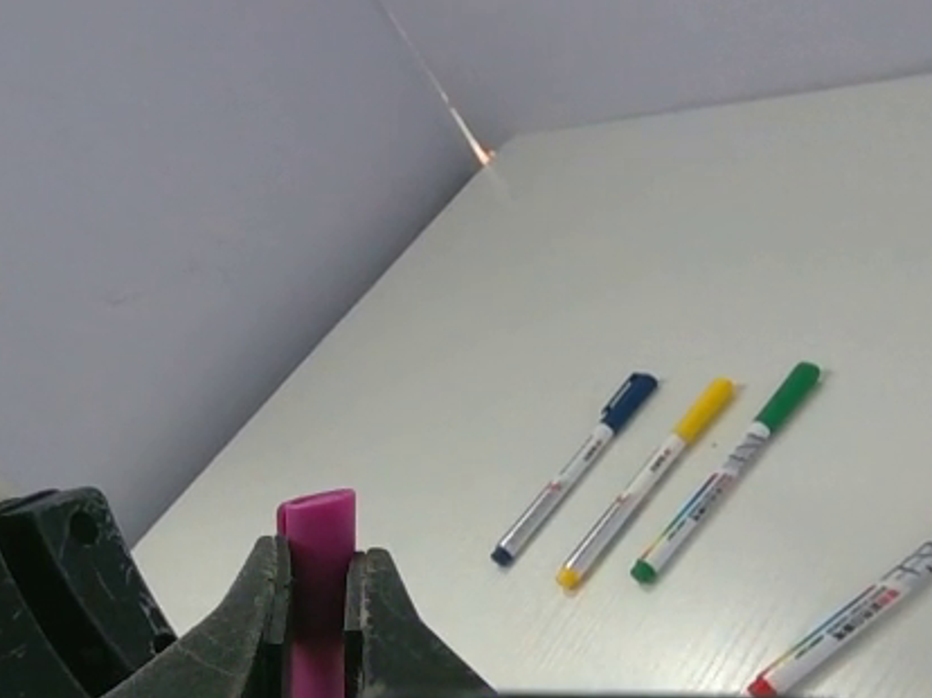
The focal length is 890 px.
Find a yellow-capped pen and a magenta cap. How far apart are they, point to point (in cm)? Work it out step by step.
Yellow-capped pen: pixel (717, 397), depth ≈ 46.3 cm
Magenta cap: pixel (316, 521), depth ≈ 14.0 cm
Offset across the image ≈ 19.5 cm
Depth offset = 46.3 - 14.0 = 32.3 cm
Distance = √(offset across the image² + depth offset²) = √(19.5² + 32.3²) = 37.7 cm
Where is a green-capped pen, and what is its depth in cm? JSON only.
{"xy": [807, 374], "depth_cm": 43.6}
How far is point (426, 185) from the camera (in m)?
0.912
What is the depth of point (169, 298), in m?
0.786
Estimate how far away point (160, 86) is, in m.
0.748
